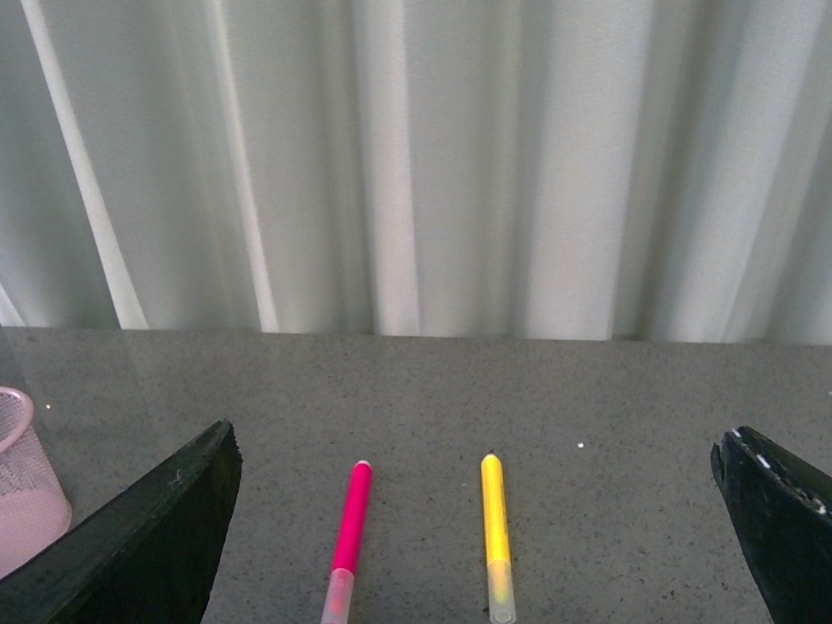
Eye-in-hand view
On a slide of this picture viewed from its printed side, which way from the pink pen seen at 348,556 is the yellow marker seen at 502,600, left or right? right
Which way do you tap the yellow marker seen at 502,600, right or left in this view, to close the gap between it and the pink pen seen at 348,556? left
